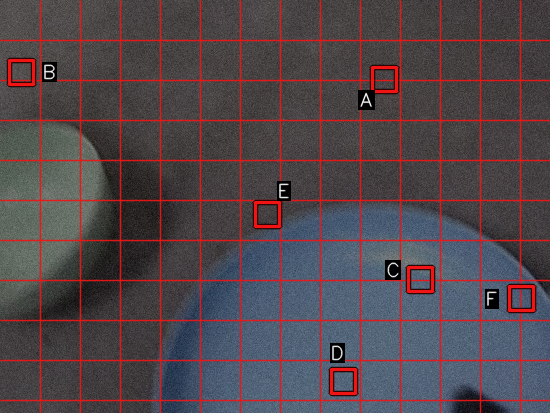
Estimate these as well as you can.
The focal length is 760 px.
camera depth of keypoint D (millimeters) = 393
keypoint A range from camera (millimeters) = 507
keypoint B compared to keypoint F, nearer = keypoint F
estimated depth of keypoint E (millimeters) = 470
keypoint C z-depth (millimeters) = 415
